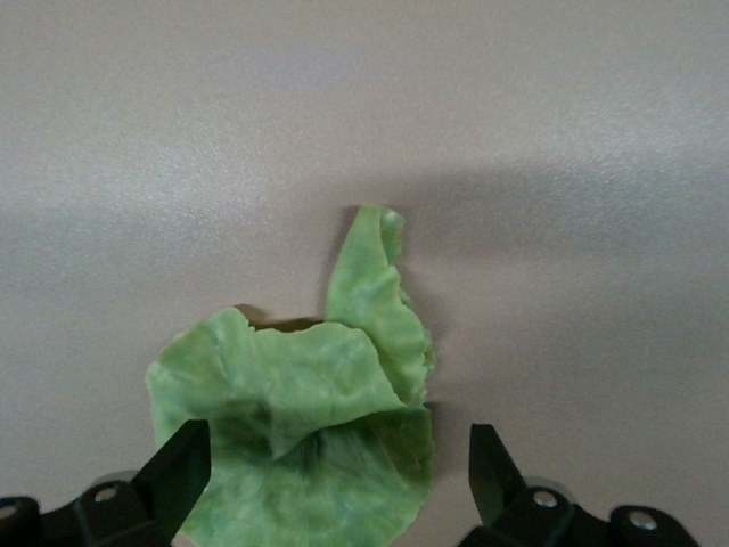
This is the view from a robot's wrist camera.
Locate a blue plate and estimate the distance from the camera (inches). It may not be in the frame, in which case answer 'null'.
null
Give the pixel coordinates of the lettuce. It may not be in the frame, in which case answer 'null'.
(x=302, y=440)
